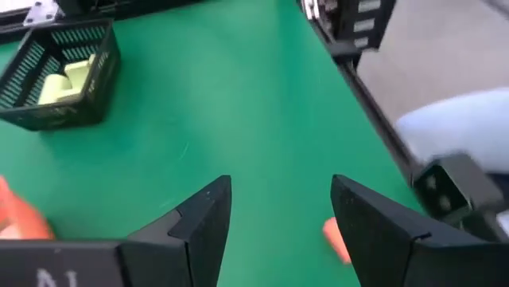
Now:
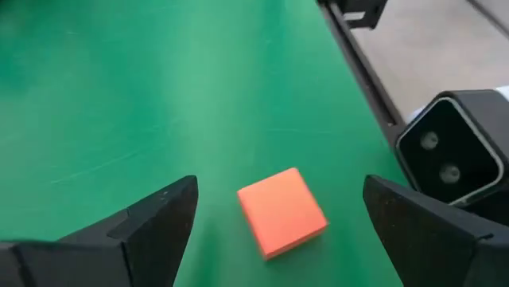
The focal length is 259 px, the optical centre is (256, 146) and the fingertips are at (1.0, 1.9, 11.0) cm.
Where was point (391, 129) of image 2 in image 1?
[406, 168]
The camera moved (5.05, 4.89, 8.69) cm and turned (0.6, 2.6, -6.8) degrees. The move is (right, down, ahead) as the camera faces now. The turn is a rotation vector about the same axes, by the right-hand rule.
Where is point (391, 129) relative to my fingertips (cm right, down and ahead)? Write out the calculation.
In image 1: (406, 168)
Lens distortion: small
Corrected for the turn = (406, 168) rotated by (-0.6, -2.6, 6.8) degrees = (387, 187)
Parallax in y = 187 - 129 = 58 px
Pixels from centre = 187 - 146 = 41 px
Depth = (focal length * move down - pixels from centre * move ahead) / parallax = (259 * 4.89 - 41 * 8.69) / 58 = (1266.51 - 356.29) / 58 = 910.22 / 58 = 15.7 cm
Right of the camera = (x - centre x) * depth / focal length = (391 - 256) * 15.7 / 259 = 8.2 cm
Down from the camera = (y - centre y) * depth / focal length = (129 - 146) * 15.7 / 259 = -1.0 cm
From the fingertips = (right, down, depth) - fingertips = (8.2, -1.0, 15.7) - (1.0, 1.9, 11.0) = (7.2, -2.9, 4.7) cm
Would the fingertips close on that exact spot? no
